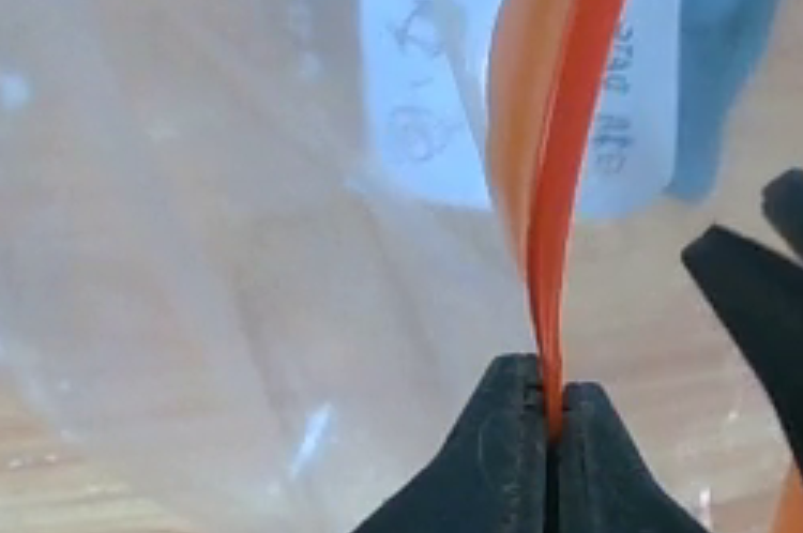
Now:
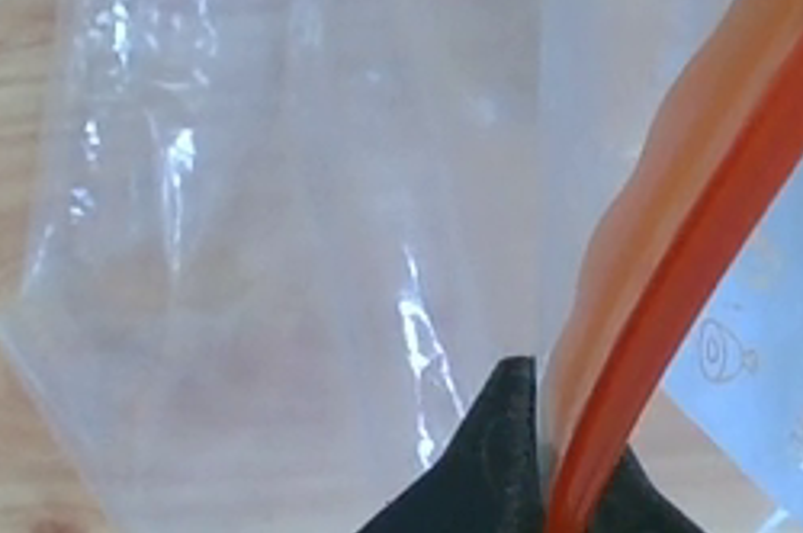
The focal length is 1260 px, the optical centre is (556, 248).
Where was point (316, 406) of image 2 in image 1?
out of view
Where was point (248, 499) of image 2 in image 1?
out of view
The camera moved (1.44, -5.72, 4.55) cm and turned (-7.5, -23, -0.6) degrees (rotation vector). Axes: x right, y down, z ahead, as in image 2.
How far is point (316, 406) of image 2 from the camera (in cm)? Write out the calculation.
In image 1: out of view, so can't triangulate
Depth by eye ≈ 34.4 cm
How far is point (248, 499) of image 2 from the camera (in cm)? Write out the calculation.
In image 1: out of view, so can't triangulate
Depth by eye ≈ 35.3 cm
